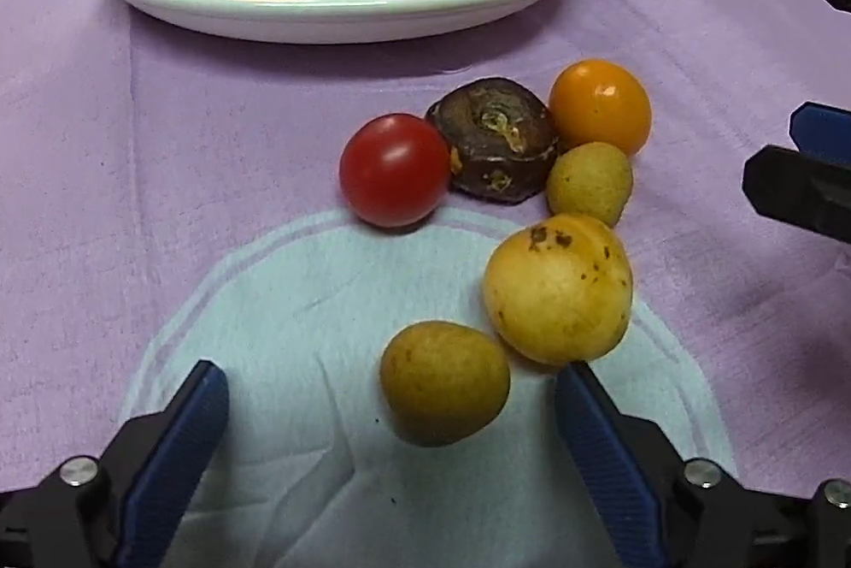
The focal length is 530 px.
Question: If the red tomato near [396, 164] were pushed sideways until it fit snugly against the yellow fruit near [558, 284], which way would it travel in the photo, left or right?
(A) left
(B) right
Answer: (B)

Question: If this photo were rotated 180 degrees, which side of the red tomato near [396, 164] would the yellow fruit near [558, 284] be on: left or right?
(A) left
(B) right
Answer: (A)

